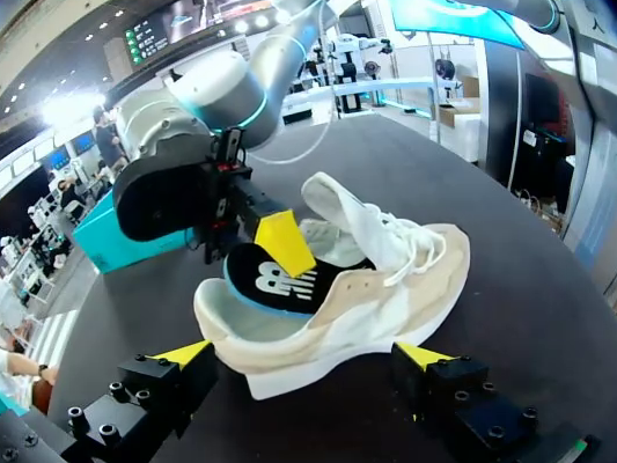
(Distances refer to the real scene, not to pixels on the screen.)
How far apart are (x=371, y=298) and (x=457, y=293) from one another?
4.09 inches

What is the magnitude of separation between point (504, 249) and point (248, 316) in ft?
1.123

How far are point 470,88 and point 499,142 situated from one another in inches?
38.45

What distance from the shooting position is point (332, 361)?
0.644ft

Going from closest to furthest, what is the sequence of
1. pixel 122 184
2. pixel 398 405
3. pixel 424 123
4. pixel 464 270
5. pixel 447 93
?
pixel 122 184 → pixel 398 405 → pixel 464 270 → pixel 447 93 → pixel 424 123

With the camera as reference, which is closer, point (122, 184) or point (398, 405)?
point (122, 184)

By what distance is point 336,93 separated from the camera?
2.020 metres

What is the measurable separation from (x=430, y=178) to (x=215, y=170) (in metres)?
0.421

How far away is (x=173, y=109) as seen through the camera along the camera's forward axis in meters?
0.221

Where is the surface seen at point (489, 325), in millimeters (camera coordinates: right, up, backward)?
(196, -96, -196)

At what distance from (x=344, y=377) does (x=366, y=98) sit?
5.802 meters

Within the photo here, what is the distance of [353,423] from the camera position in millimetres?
163

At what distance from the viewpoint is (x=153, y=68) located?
15.603ft

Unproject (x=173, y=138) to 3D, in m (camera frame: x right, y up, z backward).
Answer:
(-0.130, 0.094, -0.201)

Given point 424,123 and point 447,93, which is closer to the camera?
point 447,93

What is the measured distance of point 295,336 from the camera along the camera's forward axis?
159 mm

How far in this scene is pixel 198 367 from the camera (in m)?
0.077

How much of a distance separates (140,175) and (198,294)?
9.9 cm

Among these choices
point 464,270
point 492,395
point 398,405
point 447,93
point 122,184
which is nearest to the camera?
point 492,395

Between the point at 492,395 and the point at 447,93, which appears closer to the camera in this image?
the point at 492,395

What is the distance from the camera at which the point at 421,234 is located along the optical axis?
0.202 m

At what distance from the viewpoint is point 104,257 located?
1.396 feet

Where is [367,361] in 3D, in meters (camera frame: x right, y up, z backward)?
(0.058, -0.125, -0.208)
